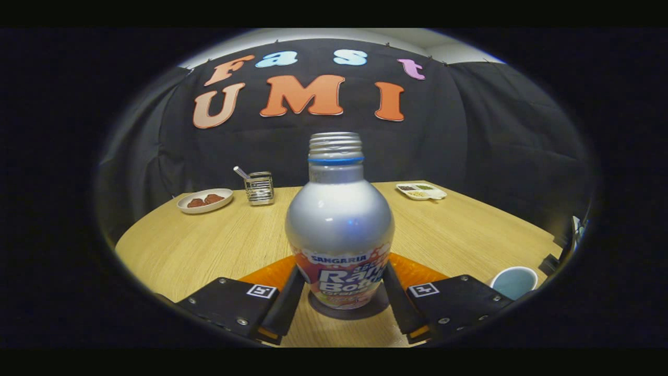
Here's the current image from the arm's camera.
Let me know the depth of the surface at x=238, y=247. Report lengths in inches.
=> 8.9 in
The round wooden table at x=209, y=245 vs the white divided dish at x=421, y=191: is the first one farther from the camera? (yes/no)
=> no
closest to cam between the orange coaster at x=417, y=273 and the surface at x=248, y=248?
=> the orange coaster at x=417, y=273
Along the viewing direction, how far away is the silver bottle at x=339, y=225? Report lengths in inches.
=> 3.1 in
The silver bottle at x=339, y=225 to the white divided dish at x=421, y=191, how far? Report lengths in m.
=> 0.470 m
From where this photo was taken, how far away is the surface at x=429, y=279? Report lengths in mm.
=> 81 mm
